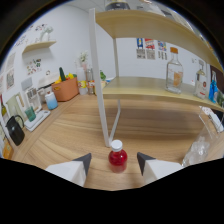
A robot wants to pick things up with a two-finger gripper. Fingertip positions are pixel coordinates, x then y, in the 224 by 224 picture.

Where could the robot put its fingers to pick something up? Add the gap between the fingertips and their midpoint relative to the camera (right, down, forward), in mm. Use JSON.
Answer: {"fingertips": [[106, 154], [128, 152]], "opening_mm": 40, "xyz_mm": [9, 75, 145]}

